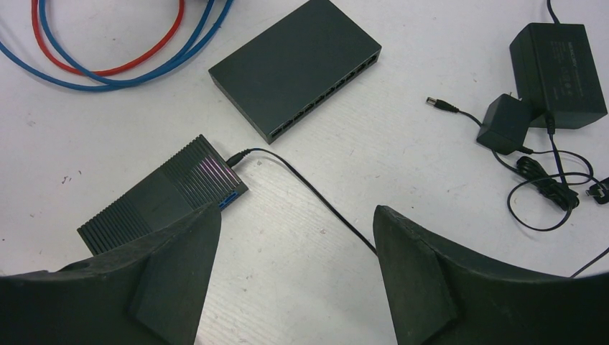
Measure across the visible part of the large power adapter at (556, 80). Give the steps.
Real span: about 11.3 cm
Edges: (541, 24), (569, 128)
Span in the image = sqrt((569 - 541)^2 + (128 - 24)^2) = 108 px
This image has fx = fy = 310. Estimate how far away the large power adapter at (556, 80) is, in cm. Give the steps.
Distance from the camera = focal length * real span / span in the image = 310 * 11.3 / 108 = 32.4 cm
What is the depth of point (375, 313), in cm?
27.6
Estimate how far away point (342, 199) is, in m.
0.307
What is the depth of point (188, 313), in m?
0.107
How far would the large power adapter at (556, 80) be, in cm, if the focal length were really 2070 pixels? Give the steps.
Distance from the camera = focal length * real span / span in the image = 2070 * 11.3 / 108 = 216.6 cm
